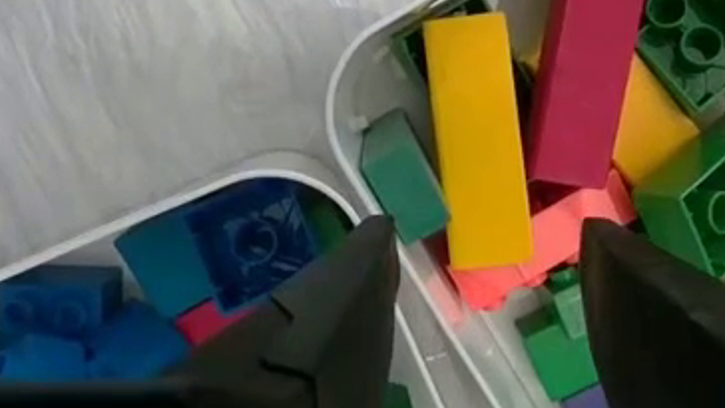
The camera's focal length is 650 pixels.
Input: Were the photo printed and hung upside down on a wall, which of the yellow bar at <475, 138> or the red bar at <586, 52> would be seen nearer the floor?
Output: the red bar
Input: Viewed upside down, would the red bar at <586, 52> look lower in the photo than the yellow bar at <475, 138>?
Output: yes
Input: Would nudging the red bar at <586, 52> leftward in the camera's view give it more room from the yellow bar at <475, 138>?
Output: no
Input: If the camera rolled a half turn around its lens axis, which side of the image would the yellow bar at <475, 138> be on, right or left?
Output: left
